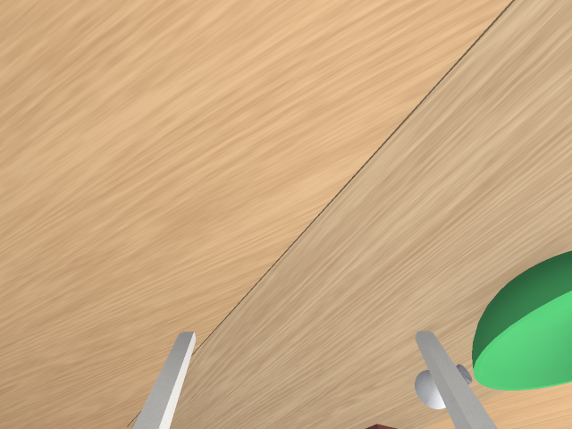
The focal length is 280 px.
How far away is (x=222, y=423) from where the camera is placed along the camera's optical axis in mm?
227

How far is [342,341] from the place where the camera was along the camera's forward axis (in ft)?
0.547

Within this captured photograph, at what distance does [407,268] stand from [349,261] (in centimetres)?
3.0

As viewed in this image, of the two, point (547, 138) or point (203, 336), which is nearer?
point (547, 138)

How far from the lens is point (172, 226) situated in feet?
0.342

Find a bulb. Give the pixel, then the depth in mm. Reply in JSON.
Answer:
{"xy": [430, 389], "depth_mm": 187}

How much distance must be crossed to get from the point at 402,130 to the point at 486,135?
0.098 ft

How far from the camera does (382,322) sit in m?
0.158

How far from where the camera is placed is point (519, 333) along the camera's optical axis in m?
0.169

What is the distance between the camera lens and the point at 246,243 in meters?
0.113

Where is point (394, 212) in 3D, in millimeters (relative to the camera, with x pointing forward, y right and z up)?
(110, 42, 1)

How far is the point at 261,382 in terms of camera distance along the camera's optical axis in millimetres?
189

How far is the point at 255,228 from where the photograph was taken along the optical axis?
109 millimetres

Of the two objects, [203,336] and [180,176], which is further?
[203,336]

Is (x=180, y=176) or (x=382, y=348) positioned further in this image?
(x=382, y=348)

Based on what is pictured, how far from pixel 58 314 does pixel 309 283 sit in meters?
0.115

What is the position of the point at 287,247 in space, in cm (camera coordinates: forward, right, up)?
(11.6, 0.1, -1.4)

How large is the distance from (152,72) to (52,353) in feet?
0.514
